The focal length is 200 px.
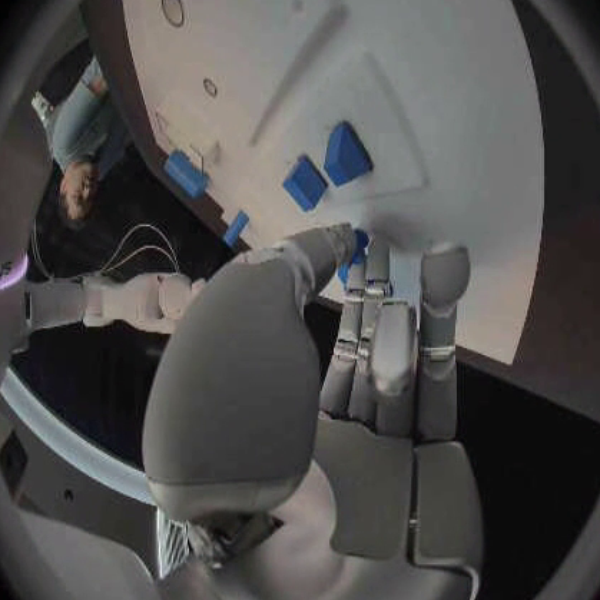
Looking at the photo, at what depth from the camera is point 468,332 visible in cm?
13.2

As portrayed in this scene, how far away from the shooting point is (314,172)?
10.4cm

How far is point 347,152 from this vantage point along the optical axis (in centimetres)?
7.2

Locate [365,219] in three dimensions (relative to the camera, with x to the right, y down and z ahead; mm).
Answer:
(45, -44, 124)

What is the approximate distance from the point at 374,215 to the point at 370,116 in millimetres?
59

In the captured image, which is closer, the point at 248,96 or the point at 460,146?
the point at 460,146

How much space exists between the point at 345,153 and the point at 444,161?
0.043 meters

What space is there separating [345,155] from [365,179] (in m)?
0.022

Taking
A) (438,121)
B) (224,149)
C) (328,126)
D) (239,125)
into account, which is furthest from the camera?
(224,149)

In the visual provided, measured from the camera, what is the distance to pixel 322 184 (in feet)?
0.353

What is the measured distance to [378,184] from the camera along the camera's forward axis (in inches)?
3.38

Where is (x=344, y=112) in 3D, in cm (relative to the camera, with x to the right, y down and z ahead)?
(1.8, -6.5, 6.7)

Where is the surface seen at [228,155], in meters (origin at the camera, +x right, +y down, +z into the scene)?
(-0.070, -0.111, 0.161)

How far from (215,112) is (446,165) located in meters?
0.150

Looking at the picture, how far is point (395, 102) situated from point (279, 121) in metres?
0.070

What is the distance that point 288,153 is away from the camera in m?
0.110

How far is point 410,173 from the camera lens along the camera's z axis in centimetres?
7.1

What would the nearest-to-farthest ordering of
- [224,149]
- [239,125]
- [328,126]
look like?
[328,126] → [239,125] → [224,149]

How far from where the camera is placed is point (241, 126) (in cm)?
11.1

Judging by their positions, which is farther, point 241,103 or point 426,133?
point 241,103

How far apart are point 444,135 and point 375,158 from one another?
0.032 m

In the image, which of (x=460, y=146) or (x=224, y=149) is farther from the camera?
(x=224, y=149)

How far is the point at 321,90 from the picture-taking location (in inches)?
2.63
